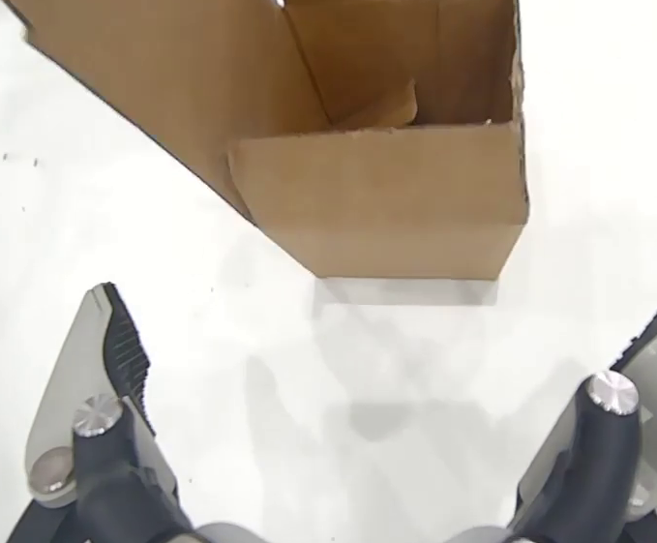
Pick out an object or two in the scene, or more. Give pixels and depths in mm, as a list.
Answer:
- carton (389, 150): 104 mm

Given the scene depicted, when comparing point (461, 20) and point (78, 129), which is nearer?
point (461, 20)

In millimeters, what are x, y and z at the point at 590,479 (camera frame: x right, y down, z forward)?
(36, 29, 61)

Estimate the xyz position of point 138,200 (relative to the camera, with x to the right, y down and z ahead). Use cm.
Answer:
(-9.8, -3.7, 24.5)

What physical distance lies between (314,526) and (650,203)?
19.8 cm

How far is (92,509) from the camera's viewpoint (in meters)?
0.07

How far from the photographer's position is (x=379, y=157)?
0.352 feet

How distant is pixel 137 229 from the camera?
9.51 inches

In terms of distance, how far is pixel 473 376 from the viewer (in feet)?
0.62

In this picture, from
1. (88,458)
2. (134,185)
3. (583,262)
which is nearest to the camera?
(88,458)

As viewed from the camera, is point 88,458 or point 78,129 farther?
point 78,129

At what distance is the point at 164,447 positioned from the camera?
0.703 ft

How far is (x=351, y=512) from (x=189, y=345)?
103 millimetres

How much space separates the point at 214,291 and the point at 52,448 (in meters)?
0.14

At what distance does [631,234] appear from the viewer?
0.18 m

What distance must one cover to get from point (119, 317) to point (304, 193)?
5.4cm

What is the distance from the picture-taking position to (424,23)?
0.14 m

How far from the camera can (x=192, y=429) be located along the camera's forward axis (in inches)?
8.39
